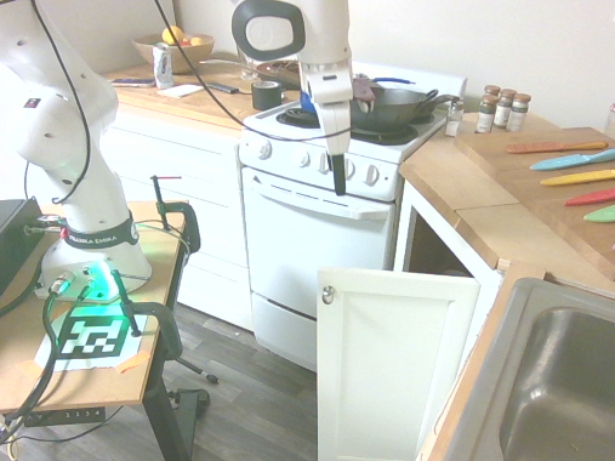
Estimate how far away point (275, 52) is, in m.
0.719
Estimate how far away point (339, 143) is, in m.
0.770
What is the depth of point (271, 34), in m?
0.703
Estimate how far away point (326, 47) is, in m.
0.733
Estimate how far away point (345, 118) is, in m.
0.750
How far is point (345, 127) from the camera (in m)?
0.757
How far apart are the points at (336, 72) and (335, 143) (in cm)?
10.8
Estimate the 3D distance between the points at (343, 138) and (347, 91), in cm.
7.1
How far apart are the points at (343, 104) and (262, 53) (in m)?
0.142
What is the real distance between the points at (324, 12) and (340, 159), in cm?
22.4
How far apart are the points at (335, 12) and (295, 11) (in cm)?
6.0
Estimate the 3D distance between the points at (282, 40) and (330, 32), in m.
0.075
